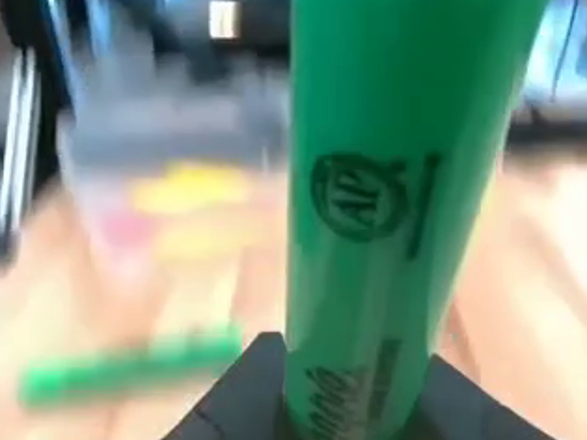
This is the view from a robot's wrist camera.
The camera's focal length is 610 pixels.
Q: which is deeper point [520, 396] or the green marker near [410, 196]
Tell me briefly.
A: point [520, 396]
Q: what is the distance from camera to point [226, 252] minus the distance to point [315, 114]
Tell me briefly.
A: 39 centimeters farther.
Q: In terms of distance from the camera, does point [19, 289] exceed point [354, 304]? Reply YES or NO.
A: YES
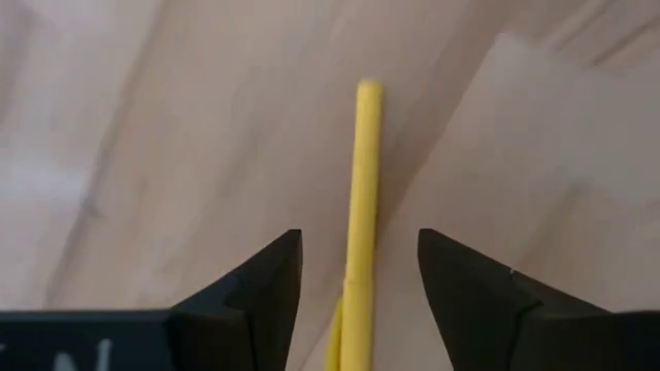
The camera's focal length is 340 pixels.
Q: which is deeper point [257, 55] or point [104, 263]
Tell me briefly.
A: point [104, 263]
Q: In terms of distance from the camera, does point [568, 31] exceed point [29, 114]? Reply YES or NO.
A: NO
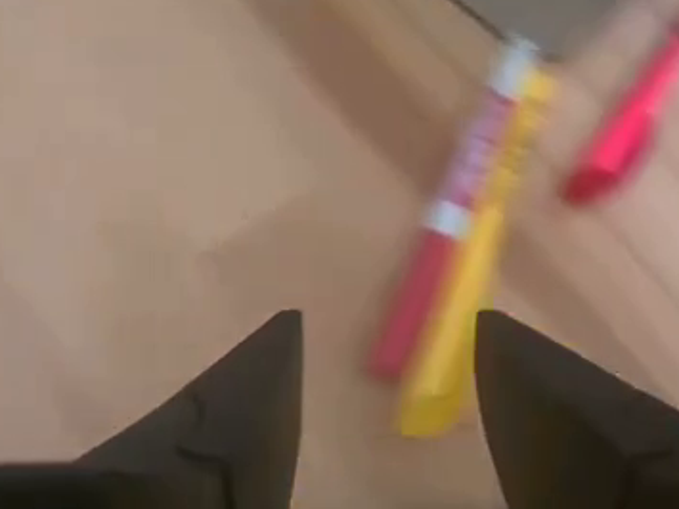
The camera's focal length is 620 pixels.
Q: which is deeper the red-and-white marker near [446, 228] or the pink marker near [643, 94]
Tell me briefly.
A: the pink marker
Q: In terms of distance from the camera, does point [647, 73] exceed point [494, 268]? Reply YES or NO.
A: YES
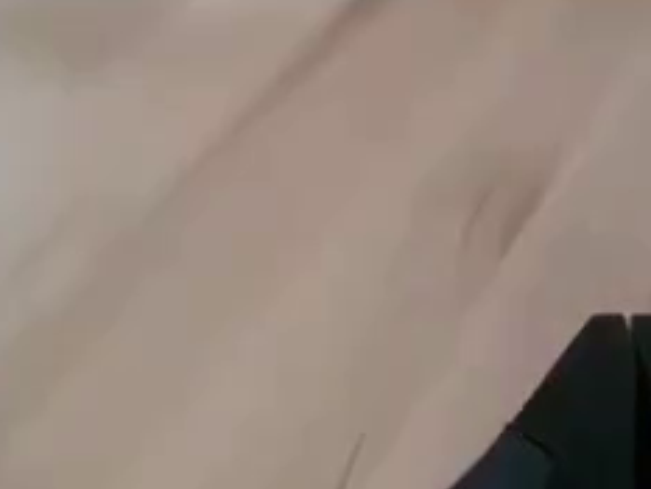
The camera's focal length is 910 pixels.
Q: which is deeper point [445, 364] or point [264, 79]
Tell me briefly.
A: point [264, 79]
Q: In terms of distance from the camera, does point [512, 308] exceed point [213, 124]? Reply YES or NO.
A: NO
